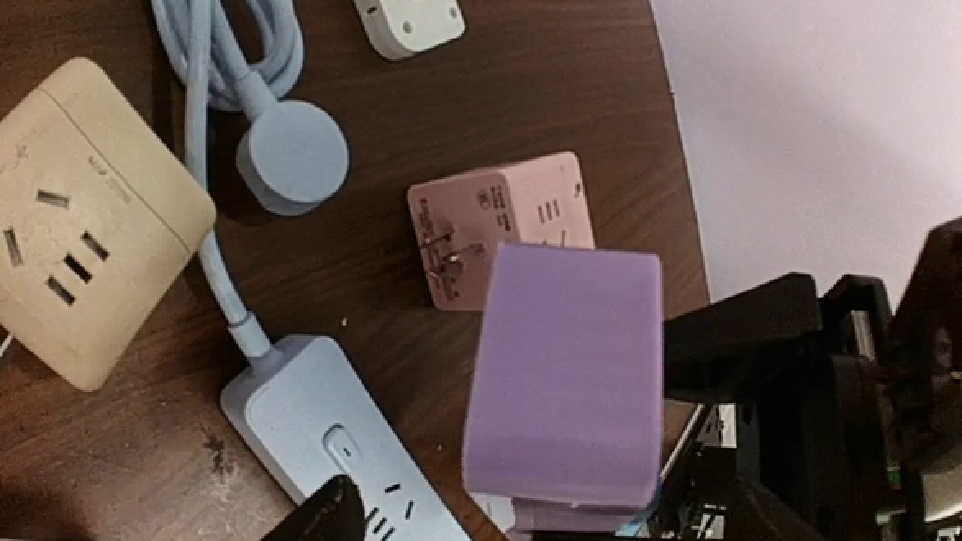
Input: In this photo, which way should my eyes move to go from the beige cube socket at (82, 241) to the pink cube adapter at (500, 225), right or left?
Output: right
Input: If the pink cube adapter at (500, 225) were knocked directly away from the beige cube socket at (82, 241), would it slide toward the left or right edge of the picture?
Output: right
